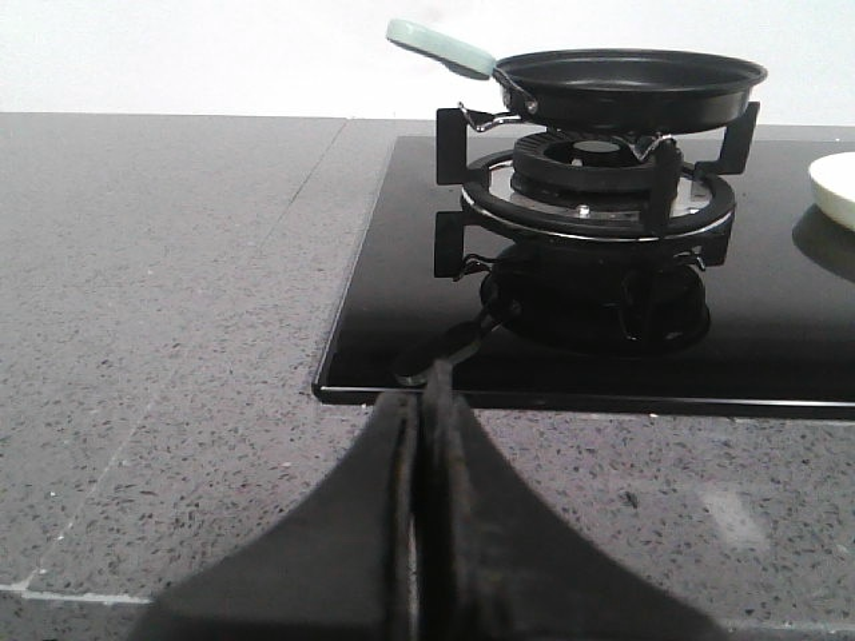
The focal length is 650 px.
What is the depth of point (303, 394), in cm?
25.4
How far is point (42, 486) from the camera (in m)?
0.210
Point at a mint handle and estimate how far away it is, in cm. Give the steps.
Position in the image: (441, 46)
Endpoints: (387, 29), (491, 70)
Apparent size = √((491 − 387)² + (70 − 29)²) = 112 px
Real size ≈ 6.2 cm
Distance = focal length × real size / apparent size = 650 × 6.2 / 112 = 36.0 cm
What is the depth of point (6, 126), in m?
0.656
